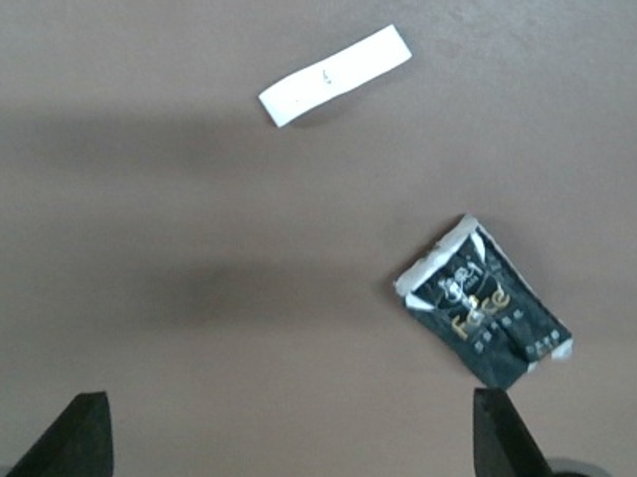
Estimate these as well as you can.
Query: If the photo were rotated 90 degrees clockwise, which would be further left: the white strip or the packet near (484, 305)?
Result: the packet
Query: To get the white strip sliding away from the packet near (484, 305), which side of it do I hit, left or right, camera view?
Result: right
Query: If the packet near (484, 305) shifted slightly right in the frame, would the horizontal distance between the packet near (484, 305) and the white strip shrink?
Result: no
